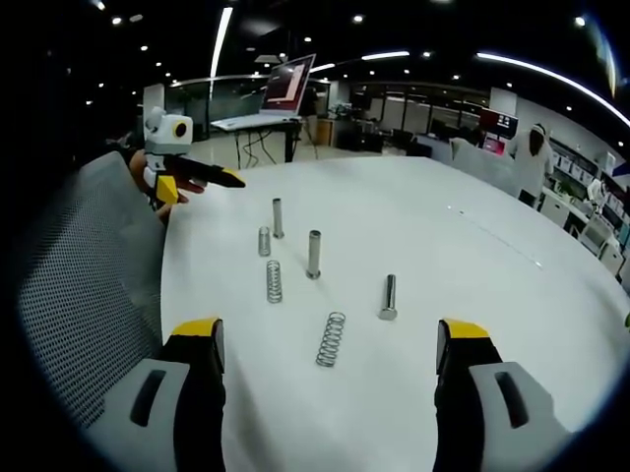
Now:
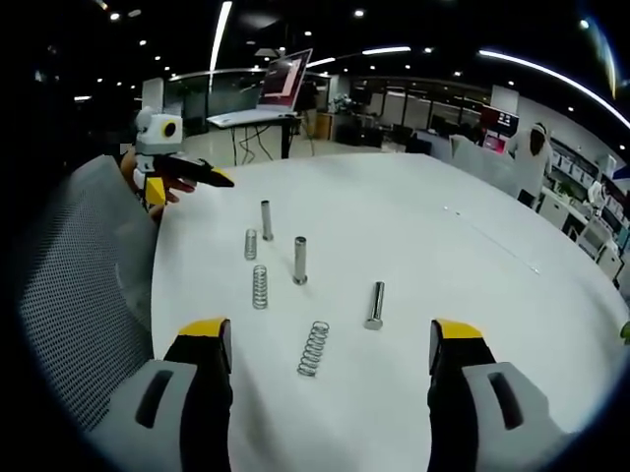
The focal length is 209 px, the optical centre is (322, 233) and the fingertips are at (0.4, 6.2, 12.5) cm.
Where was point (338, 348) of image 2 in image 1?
[353, 339]
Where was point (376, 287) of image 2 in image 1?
[388, 280]
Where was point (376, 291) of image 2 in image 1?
[388, 284]
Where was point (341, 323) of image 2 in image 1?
[355, 314]
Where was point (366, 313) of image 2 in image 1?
[380, 304]
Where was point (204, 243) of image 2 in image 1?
[213, 243]
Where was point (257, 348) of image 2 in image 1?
[273, 341]
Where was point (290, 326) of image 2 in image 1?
[305, 319]
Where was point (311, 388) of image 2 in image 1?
[328, 380]
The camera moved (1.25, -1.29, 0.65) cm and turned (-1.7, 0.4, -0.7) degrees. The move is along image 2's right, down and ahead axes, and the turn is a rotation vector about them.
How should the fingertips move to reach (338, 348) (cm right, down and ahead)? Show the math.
Same point in image 1: (353, 339)
Lens distortion: too large to triangulate
Depth by eye ≈ 17.0 cm
Right of the camera ≈ 1.4 cm
Down from the camera ≈ 10.6 cm
From the fingertips = (right, down, depth) − fingertips = (1.4, 10.6, 17.0) − (0.4, 6.2, 12.5) = (1.0, 4.4, 4.5) cm
Between the fingers? no
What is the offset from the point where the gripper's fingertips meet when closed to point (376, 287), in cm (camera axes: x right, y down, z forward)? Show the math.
Same point in image 1: (388, 280)
Lens distortion: small
Corrected for the turn = (388, 280) rotated by (1.7, -0.4, 0.7) degrees = (385, 274)
Shift in y = 274 − 287 = -13 px
Pixels from centre = 274 − 233 = 41 px
Depth = (focal length × move down − pixels from centre × move ahead) ÷ shift = (209 × (-1.29) − 41 × 0.65) ÷ (-13) = (-269.61 − 26.65) ÷ (-13) = -296.26 ÷ (-13) = 22.8 cm
Right of the camera ≈ 6.1 cm
Down from the camera ≈ 6.3 cm
From the fingertips = (right, down, depth) − fingertips = (6.1, 6.3, 22.8) − (0.4, 6.2, 12.5) = (5.7, 0.1, 10.3) cm
Between the fingers? no
